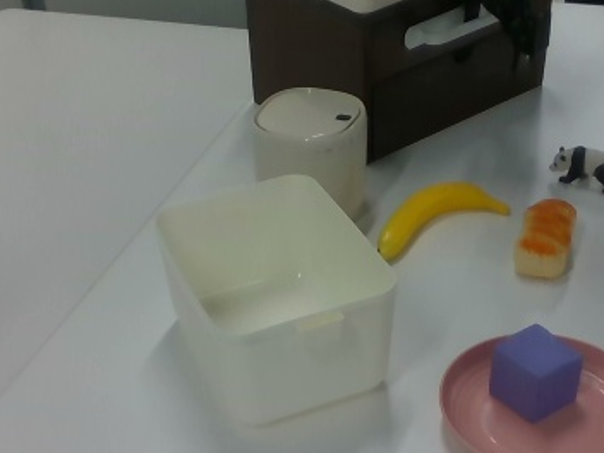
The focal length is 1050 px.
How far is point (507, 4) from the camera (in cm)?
127.4
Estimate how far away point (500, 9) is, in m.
1.28
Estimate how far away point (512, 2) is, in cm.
126.4
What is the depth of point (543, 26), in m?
1.27
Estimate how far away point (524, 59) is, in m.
1.32
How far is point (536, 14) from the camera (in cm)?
125.2
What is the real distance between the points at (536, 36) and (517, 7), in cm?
4.2
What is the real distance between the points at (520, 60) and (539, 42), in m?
0.04
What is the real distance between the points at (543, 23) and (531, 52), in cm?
4.1
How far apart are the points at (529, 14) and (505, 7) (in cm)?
3.4
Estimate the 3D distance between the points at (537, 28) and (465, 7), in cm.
12.4
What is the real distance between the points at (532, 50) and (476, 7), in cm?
12.0
